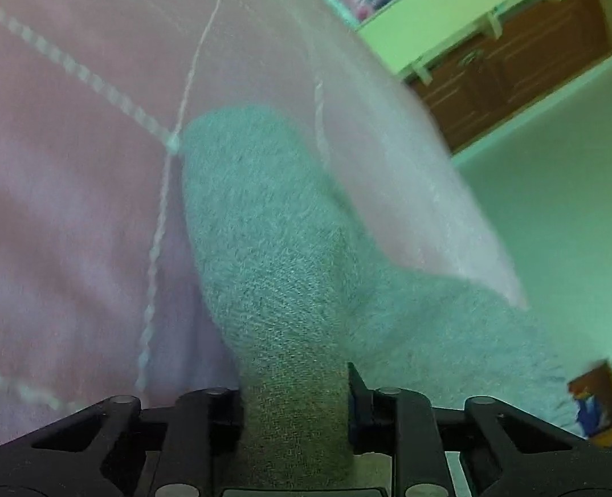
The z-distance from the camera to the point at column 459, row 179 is 1032 millimeters.
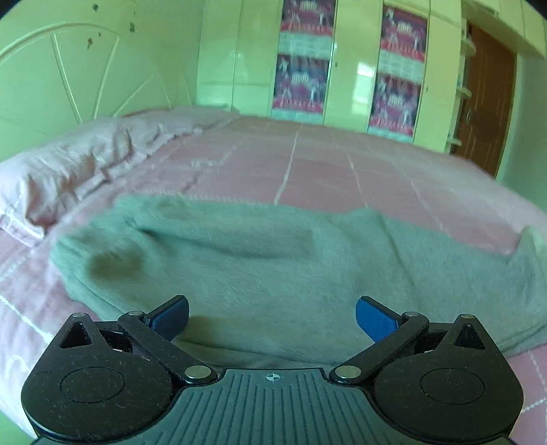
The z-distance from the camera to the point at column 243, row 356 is 148 millimeters.
